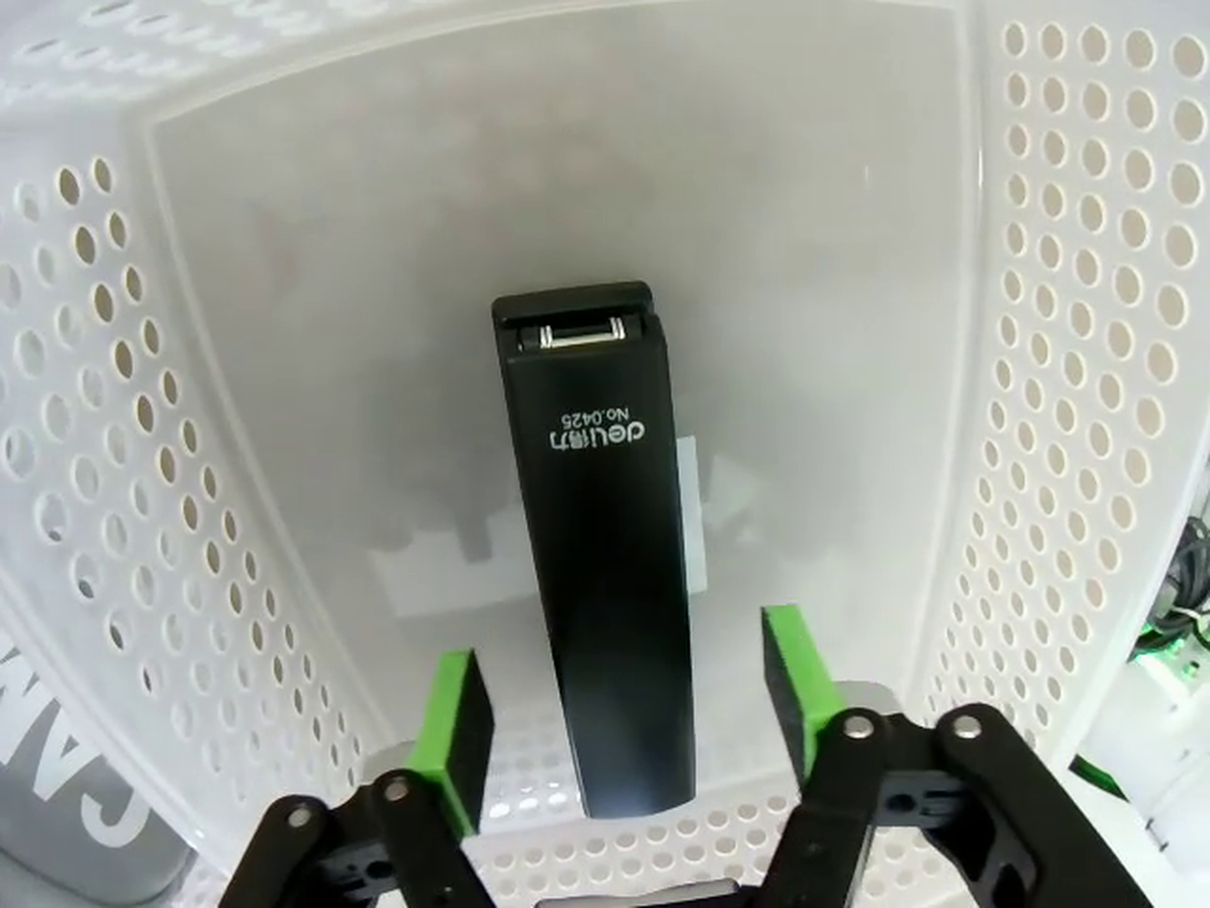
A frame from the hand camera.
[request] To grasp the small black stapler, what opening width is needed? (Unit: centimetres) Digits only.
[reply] 3.1
